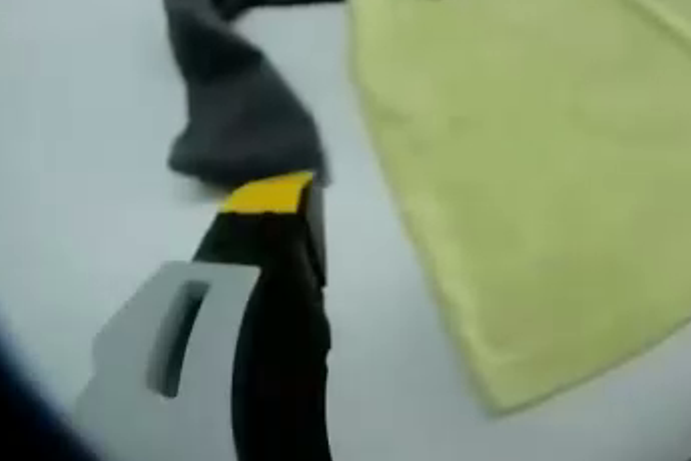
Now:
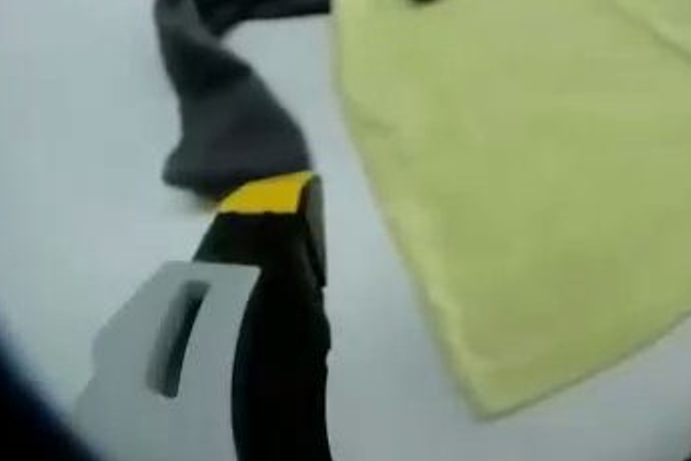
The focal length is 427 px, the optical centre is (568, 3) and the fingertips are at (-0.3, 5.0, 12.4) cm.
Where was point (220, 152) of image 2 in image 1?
[229, 140]
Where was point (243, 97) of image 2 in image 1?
[254, 84]
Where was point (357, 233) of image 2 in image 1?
[371, 226]
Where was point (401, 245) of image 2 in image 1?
[415, 238]
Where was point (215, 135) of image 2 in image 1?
[224, 122]
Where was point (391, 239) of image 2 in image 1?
[405, 232]
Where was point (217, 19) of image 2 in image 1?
[228, 3]
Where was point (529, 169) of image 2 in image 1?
[544, 163]
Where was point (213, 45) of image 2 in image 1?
[224, 29]
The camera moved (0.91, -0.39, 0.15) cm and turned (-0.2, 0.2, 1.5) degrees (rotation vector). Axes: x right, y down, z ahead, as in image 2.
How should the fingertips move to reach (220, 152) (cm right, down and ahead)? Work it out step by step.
In image 1: (229, 140)
Lens distortion: too large to triangulate
Estimated depth ≈ 15.3 cm
Right of the camera ≈ -17.8 cm
Down from the camera ≈ 7.6 cm
Offset = (right, down, depth) − fingertips = (-17.8, 7.6, 15.3) − (-0.3, 5.0, 12.4) = (-17.5, 2.6, 2.9) cm
Would the fingertips close on that exact spot? no
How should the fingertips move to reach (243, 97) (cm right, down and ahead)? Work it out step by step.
In image 1: (254, 84)
Lens distortion: too large to triangulate
Estimated depth ≈ 17.8 cm
Right of the camera ≈ -17.7 cm
Down from the camera ≈ 5.1 cm
Offset = (right, down, depth) − fingertips = (-17.7, 5.1, 17.8) − (-0.3, 5.0, 12.4) = (-17.4, 0.1, 5.4) cm
Would the fingertips close on that exact spot? no
